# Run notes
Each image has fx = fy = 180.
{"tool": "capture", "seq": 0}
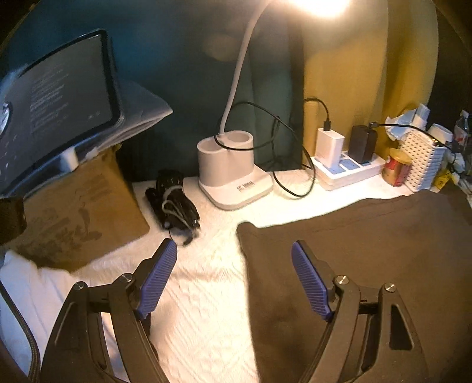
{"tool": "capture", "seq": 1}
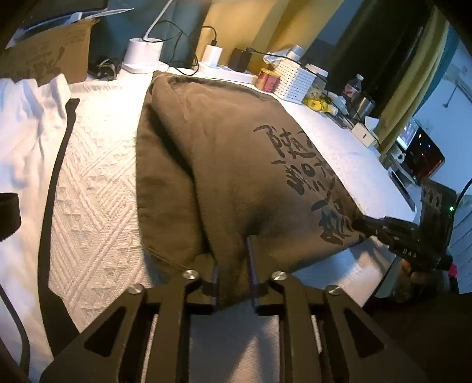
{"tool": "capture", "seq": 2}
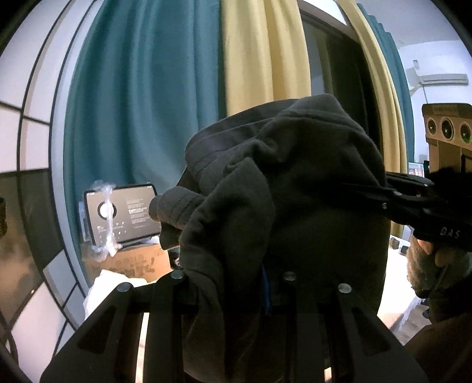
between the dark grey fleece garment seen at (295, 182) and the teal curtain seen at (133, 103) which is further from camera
teal curtain

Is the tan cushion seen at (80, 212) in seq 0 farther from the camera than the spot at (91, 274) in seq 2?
no

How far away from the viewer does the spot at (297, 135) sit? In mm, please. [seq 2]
104

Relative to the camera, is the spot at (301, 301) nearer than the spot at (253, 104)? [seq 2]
yes

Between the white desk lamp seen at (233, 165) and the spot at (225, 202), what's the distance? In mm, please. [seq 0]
58

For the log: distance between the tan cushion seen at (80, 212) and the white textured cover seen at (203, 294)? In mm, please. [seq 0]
159

